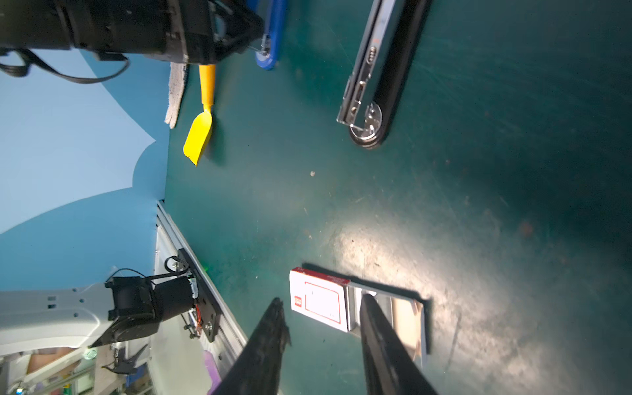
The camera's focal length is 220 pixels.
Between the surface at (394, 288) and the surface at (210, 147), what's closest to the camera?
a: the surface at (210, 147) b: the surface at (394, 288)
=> b
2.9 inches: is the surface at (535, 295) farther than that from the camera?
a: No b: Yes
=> b
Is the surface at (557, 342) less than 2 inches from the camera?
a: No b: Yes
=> a
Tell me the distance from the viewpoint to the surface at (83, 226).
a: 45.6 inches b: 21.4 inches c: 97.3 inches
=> b
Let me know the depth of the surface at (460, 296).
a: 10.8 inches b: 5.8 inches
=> b
